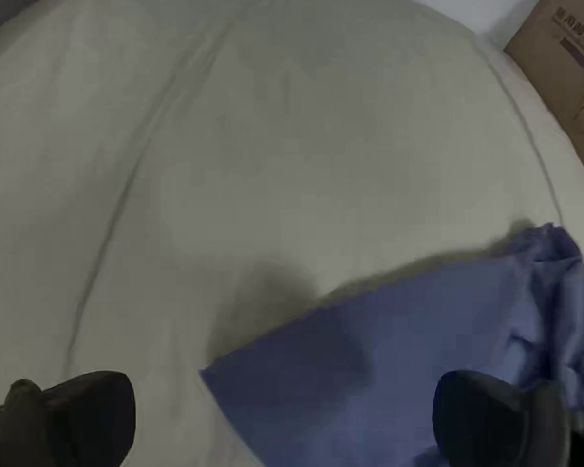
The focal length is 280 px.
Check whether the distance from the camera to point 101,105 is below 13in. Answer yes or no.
Yes.

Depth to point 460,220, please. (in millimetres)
210mm.

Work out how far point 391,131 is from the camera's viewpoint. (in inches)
9.2in.

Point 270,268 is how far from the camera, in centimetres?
15.8cm.

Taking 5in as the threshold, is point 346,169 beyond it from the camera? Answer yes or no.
Yes.

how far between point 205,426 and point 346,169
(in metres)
0.190m.

